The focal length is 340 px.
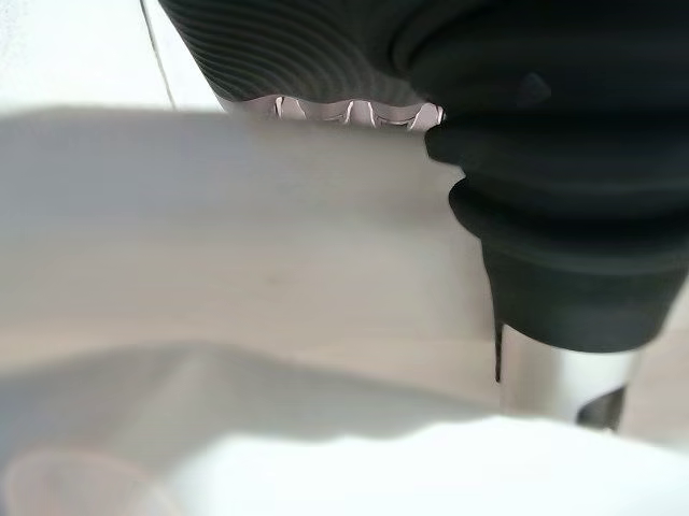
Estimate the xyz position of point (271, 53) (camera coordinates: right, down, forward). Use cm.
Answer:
(-1.6, -4.3, 6.4)

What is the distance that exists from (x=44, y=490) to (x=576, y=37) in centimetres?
23.9

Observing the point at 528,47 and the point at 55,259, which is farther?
the point at 55,259

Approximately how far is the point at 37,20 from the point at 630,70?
2.259 feet

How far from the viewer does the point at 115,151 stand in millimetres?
92

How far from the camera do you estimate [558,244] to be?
0.198 ft

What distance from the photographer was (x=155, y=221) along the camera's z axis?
0.10m

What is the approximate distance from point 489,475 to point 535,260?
0.07 m

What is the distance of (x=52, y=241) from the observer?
0.338ft

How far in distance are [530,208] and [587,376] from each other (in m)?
0.04

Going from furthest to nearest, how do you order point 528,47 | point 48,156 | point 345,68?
point 48,156 > point 345,68 > point 528,47

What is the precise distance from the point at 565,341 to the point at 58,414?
18.1 cm

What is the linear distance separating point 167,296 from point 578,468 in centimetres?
13.1

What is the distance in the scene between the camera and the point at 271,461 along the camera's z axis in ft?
0.34

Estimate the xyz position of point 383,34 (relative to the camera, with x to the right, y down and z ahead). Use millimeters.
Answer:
(5, -41, 57)

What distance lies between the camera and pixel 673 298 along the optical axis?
0.07 meters

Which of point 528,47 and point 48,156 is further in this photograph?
point 48,156

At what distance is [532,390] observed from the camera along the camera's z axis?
88mm

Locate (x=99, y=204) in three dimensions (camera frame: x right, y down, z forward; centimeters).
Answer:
(-7.4, -2.1, 9.7)

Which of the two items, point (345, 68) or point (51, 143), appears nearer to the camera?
point (345, 68)

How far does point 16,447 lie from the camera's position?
0.12m

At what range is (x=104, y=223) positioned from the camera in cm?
9.8

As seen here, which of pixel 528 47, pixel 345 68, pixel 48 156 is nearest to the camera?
pixel 528 47
